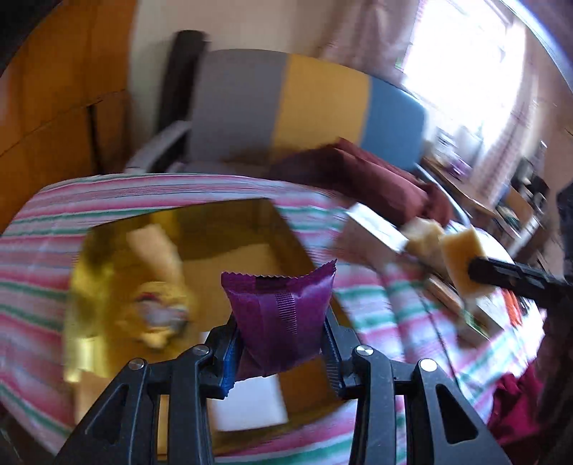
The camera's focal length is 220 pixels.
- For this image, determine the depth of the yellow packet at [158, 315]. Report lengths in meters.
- I'd estimate 0.171 meters.
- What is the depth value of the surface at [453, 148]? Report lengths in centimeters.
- 100.4 centimeters.
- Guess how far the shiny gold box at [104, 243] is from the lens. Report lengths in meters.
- It's about 0.234 meters away.
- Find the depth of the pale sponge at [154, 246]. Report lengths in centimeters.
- Its depth is about 21.0 centimeters.
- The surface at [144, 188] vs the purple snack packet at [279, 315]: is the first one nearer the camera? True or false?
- false
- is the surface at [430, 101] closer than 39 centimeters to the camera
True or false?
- false
